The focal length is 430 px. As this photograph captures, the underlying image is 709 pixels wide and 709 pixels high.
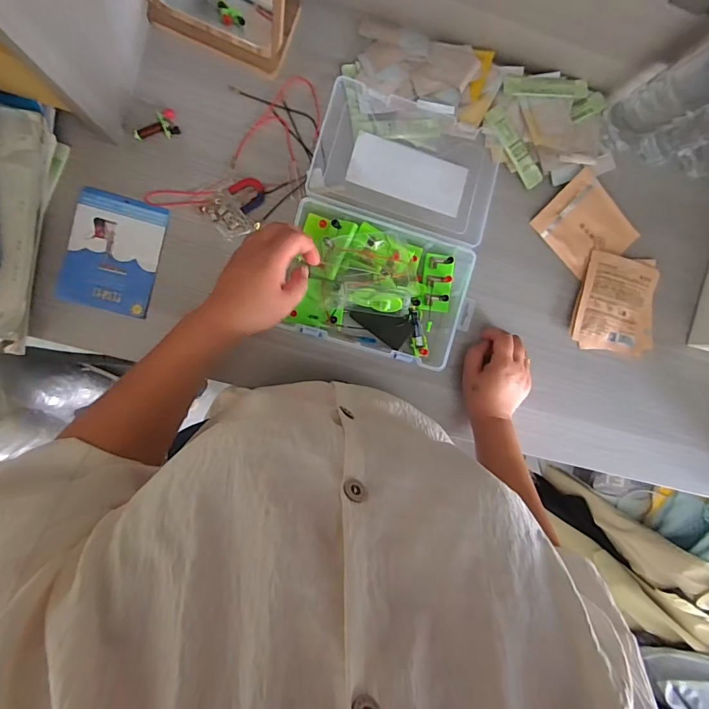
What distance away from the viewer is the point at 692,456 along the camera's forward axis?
645mm

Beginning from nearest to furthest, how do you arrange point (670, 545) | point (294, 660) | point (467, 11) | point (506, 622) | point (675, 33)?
1. point (294, 660)
2. point (506, 622)
3. point (675, 33)
4. point (467, 11)
5. point (670, 545)

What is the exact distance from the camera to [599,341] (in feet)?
1.95

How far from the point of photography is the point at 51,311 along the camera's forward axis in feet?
1.73

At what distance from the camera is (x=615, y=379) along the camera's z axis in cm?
60.9

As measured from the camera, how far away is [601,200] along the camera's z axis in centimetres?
57.8

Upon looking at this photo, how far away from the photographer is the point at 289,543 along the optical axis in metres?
0.22

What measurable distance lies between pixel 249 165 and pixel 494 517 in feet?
1.60

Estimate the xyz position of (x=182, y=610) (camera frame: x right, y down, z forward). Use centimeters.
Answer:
(-7.6, 11.3, 18.8)

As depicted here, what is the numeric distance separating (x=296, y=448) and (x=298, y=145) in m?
0.42

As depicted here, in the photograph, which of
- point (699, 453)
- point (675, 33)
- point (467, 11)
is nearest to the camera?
point (675, 33)

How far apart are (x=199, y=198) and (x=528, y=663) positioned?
0.55 metres

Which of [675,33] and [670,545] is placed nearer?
[675,33]

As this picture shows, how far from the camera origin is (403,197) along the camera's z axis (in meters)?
0.55

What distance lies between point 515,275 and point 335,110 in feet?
1.05

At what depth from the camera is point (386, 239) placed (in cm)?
51.8

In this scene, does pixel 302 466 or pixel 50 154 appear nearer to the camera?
pixel 302 466

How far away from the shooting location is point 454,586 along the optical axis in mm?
231

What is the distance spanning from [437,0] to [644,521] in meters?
1.00

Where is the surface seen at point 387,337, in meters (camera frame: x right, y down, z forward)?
(0.043, -0.022, 0.557)

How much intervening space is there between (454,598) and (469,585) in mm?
13

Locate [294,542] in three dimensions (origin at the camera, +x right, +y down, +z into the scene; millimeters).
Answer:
(-31, 96, 220)

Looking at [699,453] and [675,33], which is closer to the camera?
[675,33]
